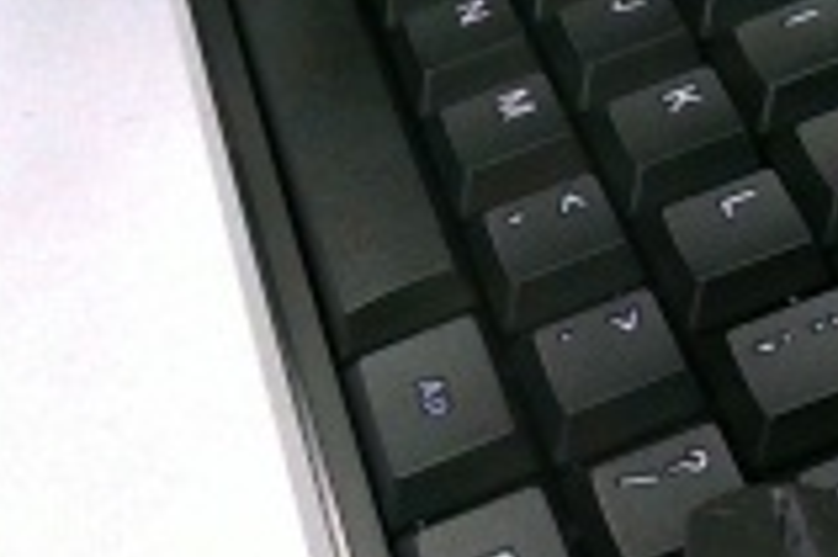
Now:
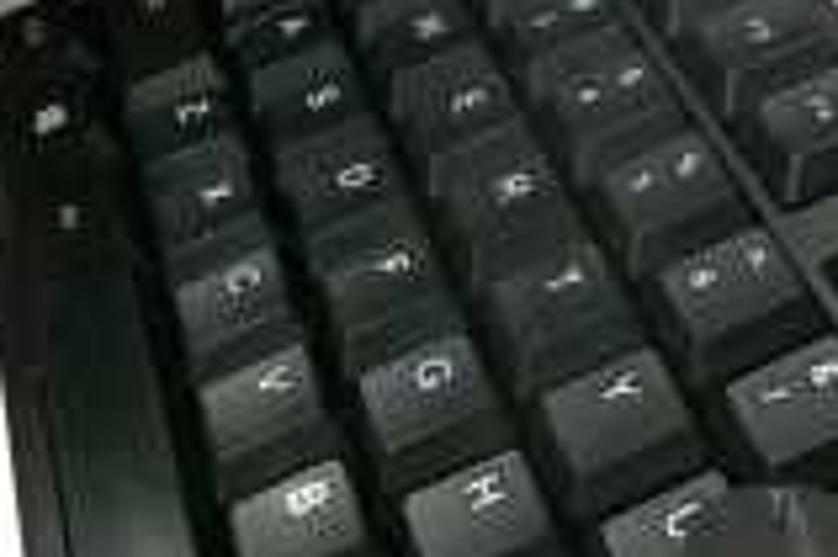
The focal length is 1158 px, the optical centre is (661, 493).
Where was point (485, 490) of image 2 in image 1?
out of view
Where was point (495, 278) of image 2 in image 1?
out of view
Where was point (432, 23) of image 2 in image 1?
out of view
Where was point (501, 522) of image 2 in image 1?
out of view
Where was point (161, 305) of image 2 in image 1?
out of view
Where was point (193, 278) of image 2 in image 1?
out of view
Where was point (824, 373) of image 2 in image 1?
out of view
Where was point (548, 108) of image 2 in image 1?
out of view
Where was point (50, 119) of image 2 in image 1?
out of view
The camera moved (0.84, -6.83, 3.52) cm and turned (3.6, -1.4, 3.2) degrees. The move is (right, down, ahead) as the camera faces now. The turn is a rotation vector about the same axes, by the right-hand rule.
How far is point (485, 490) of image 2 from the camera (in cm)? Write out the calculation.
In image 1: out of view, so can't triangulate
Estimated depth ≈ 12.9 cm
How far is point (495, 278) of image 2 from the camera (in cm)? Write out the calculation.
In image 1: out of view, so can't triangulate
Estimated depth ≈ 14.6 cm
